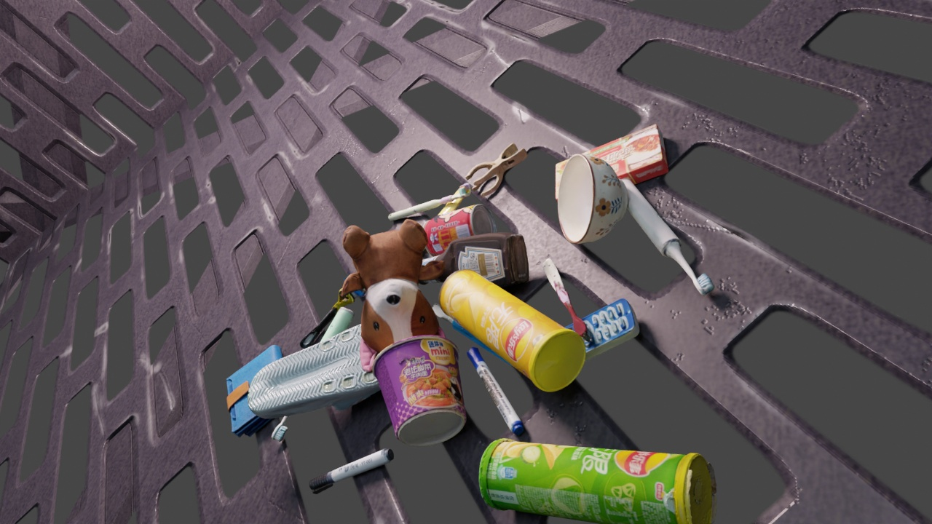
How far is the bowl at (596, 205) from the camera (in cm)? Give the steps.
Edges: (584, 154), (584, 243)
Physical size parallel to the image plane ~ 11.3 cm
Apparent size = 243 - 154 = 89 px
Focal length ~ 670 px
Depth = focal length * physical size / apparent size = 670 * 11.3 / 89 = 85.1 cm
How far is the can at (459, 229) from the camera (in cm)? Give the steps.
Edges: (426, 246), (493, 219)
Physical size parallel to the image plane ~ 10.6 cm
Apparent size = sqrt((493 - 426)**2 + (246 - 219)**2) = 72 px
Depth = focal length * physical size / apparent size = 670 * 10.6 / 72 = 98.6 cm
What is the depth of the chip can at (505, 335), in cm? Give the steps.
Edges: (451, 274), (577, 376)
Physical size parallel to the image plane ~ 19.2 cm
Apparent size = sqrt((577 - 451)**2 + (376 - 274)**2) = 162 px
Depth = focal length * physical size / apparent size = 670 * 19.2 / 162 = 79.4 cm
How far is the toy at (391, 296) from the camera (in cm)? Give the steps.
Edges: (348, 226), (370, 371)
Physical size parallel to the image plane ~ 19.4 cm
Apparent size = sqrt((370 - 348)**2 + (371 - 226)**2) = 147 px
Depth = focal length * physical size / apparent size = 670 * 19.4 / 147 = 88.4 cm
